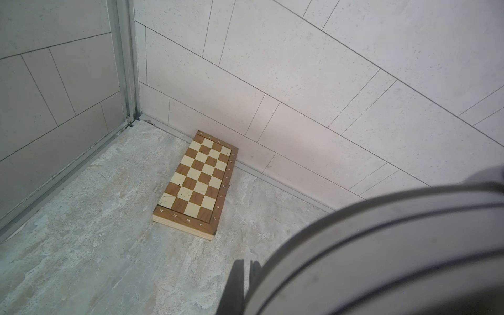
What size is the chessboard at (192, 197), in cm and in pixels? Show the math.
Physical size ≈ 23.6 cm
Edges: (182, 230), (213, 137)
Size in pixels = √((213 − 182)² + (230 − 137)²) = 98 px
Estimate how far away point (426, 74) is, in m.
0.298
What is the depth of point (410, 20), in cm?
26.1
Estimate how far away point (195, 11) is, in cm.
31.8
